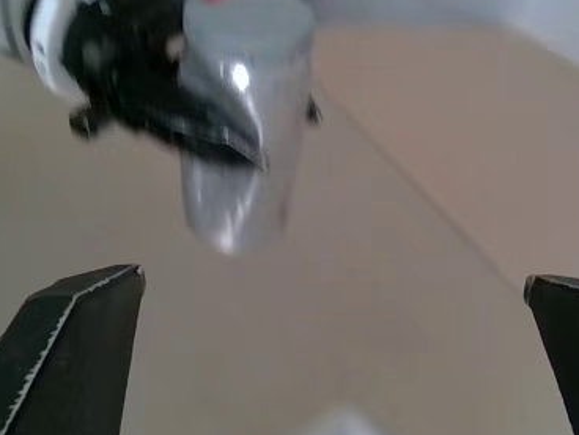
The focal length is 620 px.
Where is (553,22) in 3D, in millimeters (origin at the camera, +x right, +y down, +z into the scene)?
(349, -257, 819)

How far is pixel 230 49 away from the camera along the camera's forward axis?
0.219 meters

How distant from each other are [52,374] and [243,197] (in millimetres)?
188

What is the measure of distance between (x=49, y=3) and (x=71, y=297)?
0.211 m

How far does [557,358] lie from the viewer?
0.093 metres

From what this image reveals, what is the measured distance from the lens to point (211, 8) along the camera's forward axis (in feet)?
0.746

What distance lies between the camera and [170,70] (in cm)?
25.5

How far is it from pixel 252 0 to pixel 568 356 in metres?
0.187

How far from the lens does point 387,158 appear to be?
1.770ft

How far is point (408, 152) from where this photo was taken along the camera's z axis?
1.812 ft

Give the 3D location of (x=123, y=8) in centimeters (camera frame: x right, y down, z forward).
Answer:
(-6.6, -8.3, 24.9)

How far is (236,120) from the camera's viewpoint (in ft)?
0.760

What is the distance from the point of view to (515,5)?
86.3 centimetres

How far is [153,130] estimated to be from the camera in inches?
9.58

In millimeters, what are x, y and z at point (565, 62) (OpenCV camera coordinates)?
(373, -209, 836)

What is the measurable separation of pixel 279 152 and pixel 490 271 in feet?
0.810

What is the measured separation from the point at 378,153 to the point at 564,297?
18.12 inches
